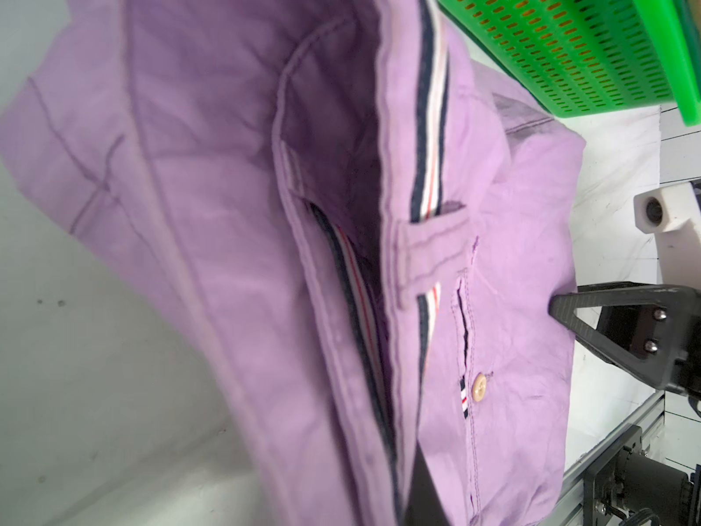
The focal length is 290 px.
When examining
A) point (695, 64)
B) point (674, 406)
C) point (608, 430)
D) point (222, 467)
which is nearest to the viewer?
point (222, 467)

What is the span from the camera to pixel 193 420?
11.1 centimetres

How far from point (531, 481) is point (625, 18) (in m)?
0.275

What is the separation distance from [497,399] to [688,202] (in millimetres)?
170

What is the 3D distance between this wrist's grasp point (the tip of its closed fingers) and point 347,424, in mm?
32

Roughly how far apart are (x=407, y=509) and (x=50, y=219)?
0.381 feet

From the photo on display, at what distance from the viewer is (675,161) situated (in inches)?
20.79

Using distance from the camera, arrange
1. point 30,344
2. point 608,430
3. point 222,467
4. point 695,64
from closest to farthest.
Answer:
point 30,344 < point 222,467 < point 695,64 < point 608,430

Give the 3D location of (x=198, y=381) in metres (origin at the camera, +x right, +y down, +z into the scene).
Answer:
(-0.056, 0.041, 0.112)

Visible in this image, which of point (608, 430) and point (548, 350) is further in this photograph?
point (608, 430)

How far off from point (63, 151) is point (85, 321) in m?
0.047

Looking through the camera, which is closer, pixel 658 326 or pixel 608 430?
pixel 658 326

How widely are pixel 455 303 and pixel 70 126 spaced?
0.524ft

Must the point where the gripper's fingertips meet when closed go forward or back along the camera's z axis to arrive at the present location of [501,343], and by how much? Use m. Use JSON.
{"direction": "forward", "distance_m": 0.085}

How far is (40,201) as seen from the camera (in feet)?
0.270

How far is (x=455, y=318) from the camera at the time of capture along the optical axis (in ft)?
0.518

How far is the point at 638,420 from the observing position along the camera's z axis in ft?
1.535

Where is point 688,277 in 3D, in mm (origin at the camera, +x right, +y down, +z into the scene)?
(225, 9, 183)

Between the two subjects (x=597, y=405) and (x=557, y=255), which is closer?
(x=557, y=255)

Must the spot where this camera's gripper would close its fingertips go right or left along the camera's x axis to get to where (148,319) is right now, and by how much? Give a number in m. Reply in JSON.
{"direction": "left", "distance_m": 0.073}

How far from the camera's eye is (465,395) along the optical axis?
158 mm

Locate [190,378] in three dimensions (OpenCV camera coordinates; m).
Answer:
(-0.058, 0.039, 0.110)

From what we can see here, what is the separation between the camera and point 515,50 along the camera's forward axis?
0.633 ft

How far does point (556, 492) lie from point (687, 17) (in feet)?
0.988

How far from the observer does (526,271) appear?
0.619ft

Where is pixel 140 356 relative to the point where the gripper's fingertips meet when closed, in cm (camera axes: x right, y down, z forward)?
(-7.5, -2.1, 0.7)

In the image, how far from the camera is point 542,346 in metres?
0.195
